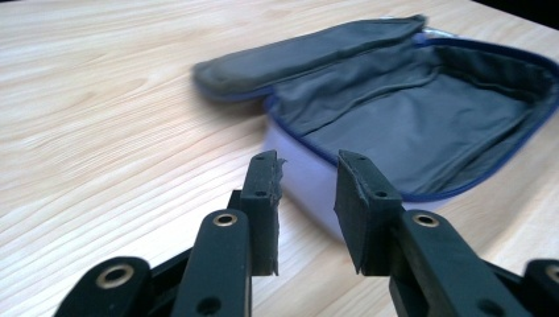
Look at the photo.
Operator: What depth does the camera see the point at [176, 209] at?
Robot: 16.9 centimeters
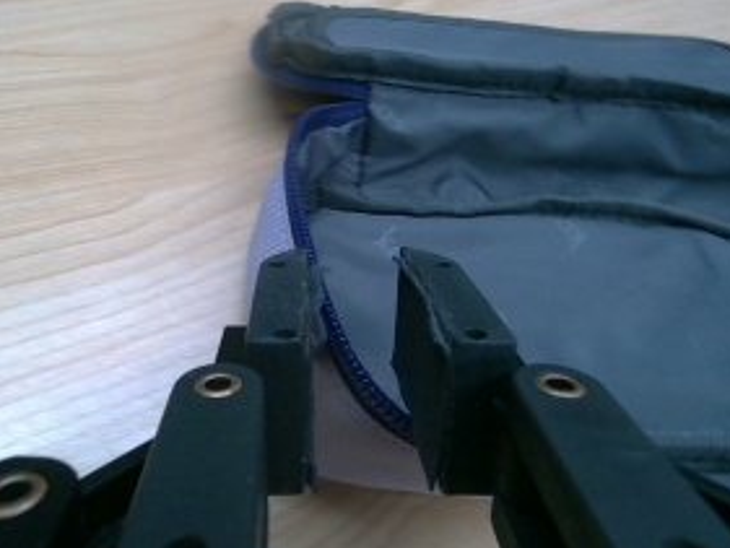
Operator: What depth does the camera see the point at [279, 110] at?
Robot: 21.9 centimeters
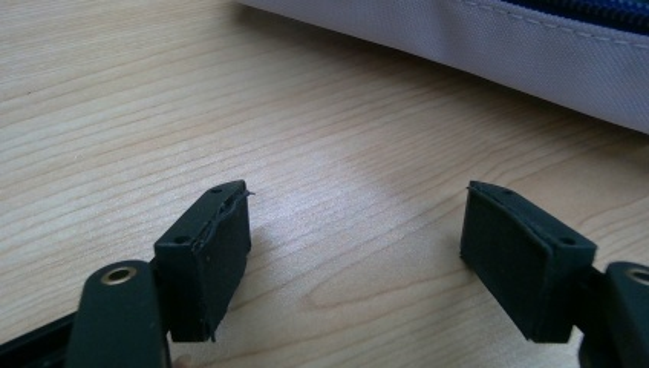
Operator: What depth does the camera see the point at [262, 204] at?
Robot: 11.5 centimeters
